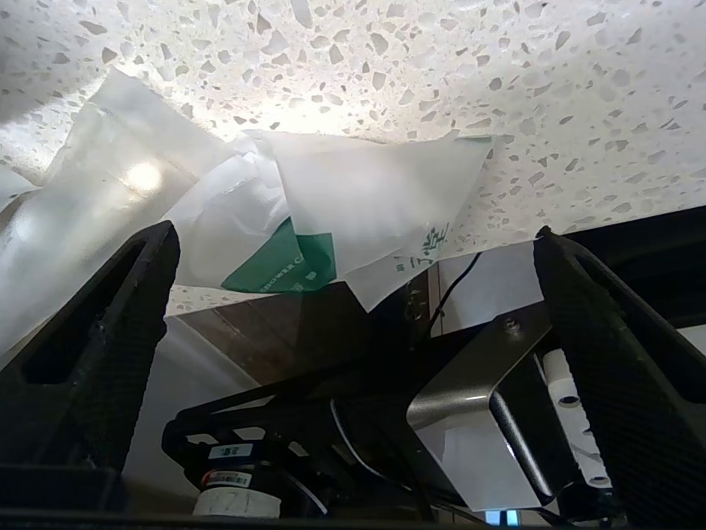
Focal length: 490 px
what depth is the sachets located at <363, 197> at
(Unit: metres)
approx. 0.125m
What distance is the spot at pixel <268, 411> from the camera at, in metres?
approx. 0.360m
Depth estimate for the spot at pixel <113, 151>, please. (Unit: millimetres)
approx. 135mm
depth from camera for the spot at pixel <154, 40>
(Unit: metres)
approx. 0.115m
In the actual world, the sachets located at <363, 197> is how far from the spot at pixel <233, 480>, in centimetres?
approx. 32.3cm
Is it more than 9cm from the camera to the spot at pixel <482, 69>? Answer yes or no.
yes
